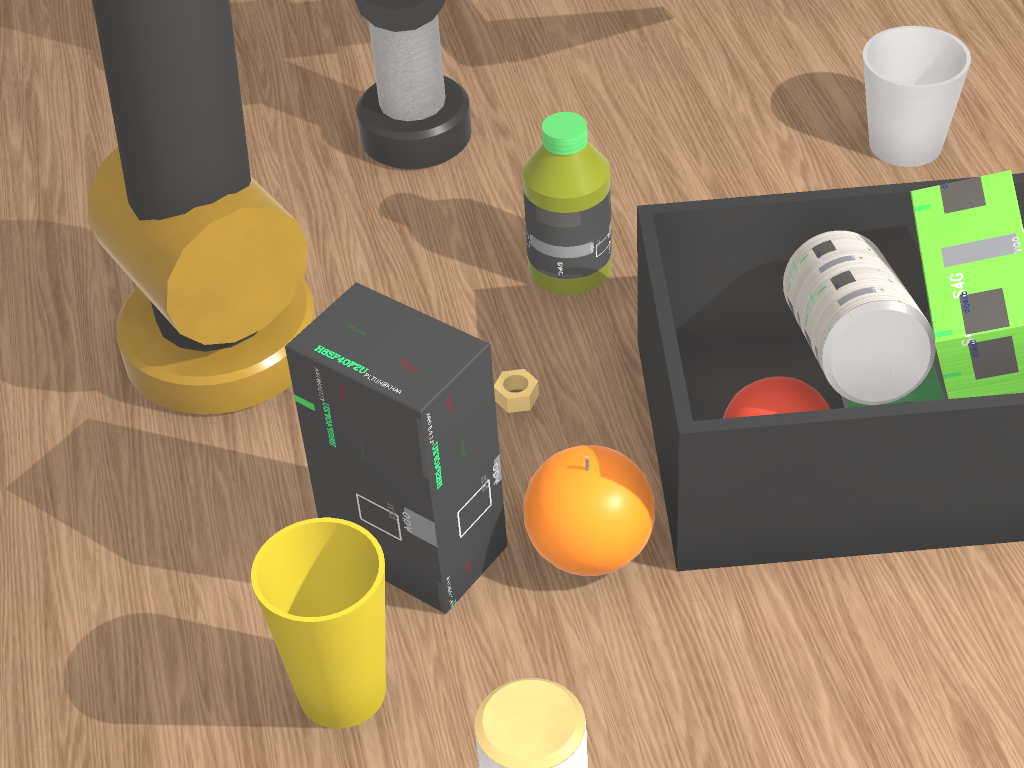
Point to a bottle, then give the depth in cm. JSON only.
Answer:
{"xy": [567, 209], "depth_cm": 122.5}

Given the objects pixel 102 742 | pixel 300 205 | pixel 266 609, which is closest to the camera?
pixel 266 609

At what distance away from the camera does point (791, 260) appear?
114.5 centimetres

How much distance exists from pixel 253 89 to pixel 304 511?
0.460m

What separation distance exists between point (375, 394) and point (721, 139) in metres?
0.513

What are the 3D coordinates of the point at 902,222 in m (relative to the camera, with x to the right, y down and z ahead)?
(0.250, -0.103, 1.170)

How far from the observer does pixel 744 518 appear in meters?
1.069

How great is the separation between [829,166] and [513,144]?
0.786ft

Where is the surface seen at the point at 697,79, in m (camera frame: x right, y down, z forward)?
(0.147, -0.241, 1.451)

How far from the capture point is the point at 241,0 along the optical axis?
1.566 meters

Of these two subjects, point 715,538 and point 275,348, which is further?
point 275,348

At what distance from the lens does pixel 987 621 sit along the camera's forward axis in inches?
41.78

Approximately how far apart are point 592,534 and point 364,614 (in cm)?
15.8

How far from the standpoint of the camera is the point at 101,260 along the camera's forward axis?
1332 mm

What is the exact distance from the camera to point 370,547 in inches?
38.86

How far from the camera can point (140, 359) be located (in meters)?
1.204

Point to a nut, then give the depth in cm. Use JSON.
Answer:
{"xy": [513, 383], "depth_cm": 121.2}

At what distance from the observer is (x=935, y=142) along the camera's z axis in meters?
1.346

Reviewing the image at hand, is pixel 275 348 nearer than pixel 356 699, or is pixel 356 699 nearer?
pixel 356 699
